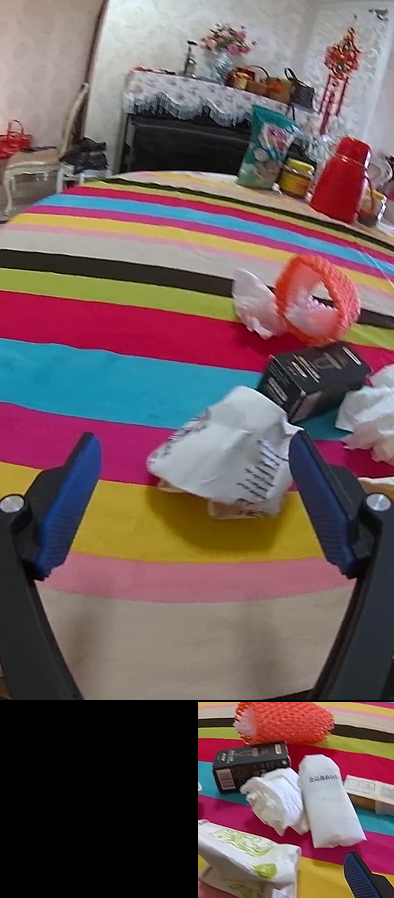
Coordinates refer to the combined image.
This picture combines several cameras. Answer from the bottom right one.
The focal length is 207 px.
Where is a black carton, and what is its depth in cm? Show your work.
Pixel: (250, 765)
Edges: (212, 774), (290, 760)
Apparent size = √((290 - 212)² + (774 - 760)²) = 79 px
True size ≈ 8.5 cm
Distance from the camera = focal length × true size / apparent size = 207 × 8.5 / 79 = 22.3 cm
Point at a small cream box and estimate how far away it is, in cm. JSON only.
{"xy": [374, 795], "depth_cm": 18.7}
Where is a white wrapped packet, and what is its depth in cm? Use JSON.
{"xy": [329, 800], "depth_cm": 17.1}
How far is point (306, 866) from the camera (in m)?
0.165
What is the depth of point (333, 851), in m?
0.170
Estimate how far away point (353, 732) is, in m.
0.306
